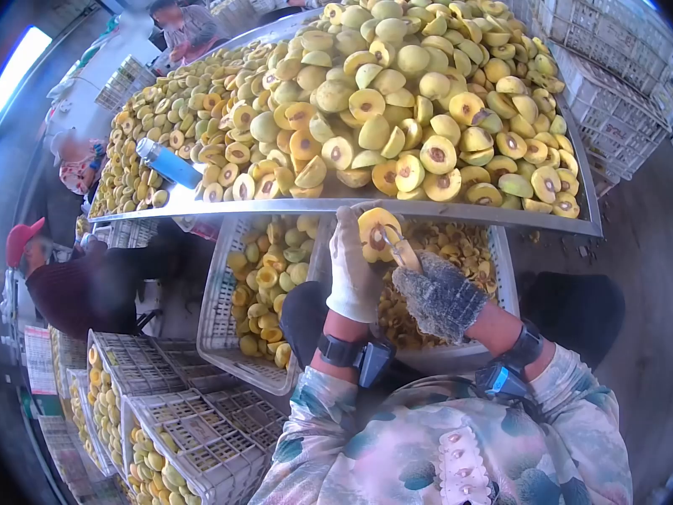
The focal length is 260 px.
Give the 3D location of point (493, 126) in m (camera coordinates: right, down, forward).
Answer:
(0.276, -0.230, 0.359)

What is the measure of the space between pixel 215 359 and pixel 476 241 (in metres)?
0.806

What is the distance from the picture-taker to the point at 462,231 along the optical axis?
0.626 metres

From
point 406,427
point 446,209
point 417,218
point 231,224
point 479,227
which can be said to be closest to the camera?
point 406,427

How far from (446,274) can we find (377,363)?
136 millimetres

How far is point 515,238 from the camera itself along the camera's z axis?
0.696 meters

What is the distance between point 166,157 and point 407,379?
0.777 m

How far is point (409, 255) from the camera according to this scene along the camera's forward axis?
0.282 metres

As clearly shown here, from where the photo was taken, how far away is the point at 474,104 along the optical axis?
13.45 inches

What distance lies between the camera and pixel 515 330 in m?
0.218

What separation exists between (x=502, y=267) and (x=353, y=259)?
1.374ft

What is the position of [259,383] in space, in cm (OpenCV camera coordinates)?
(-20.3, 33.4, 58.4)

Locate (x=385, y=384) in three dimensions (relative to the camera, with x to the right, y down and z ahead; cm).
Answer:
(8.3, 22.7, 39.6)

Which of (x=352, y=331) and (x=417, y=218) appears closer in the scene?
(x=352, y=331)

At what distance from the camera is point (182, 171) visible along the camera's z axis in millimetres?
616

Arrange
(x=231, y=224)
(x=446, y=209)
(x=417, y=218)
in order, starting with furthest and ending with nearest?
(x=231, y=224) → (x=417, y=218) → (x=446, y=209)

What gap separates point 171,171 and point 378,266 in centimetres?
63.2

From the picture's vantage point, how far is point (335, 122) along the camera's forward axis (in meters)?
0.505

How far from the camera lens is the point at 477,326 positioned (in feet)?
0.748

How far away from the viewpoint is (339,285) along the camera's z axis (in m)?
0.307

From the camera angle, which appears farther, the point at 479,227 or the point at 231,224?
the point at 231,224

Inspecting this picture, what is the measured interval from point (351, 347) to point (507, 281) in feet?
1.348
